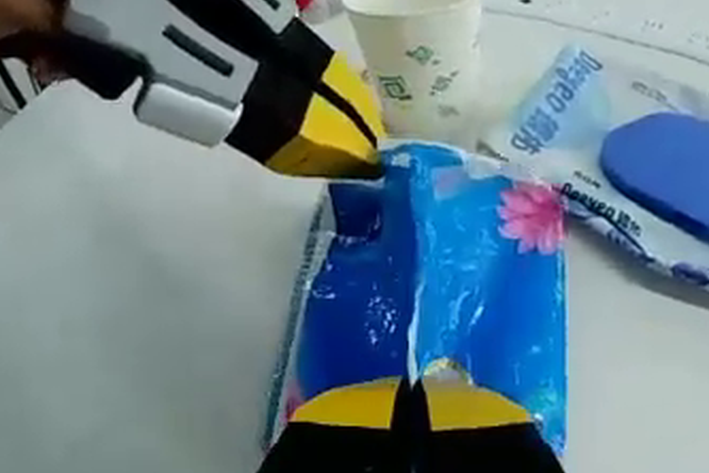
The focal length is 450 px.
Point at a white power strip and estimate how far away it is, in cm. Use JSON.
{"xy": [646, 30], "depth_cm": 32.3}
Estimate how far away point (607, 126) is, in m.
0.226
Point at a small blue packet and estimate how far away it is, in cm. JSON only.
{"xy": [433, 261], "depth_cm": 14.8}
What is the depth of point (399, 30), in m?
0.210
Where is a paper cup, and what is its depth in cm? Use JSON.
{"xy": [414, 20], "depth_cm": 20.5}
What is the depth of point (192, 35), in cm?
13.1
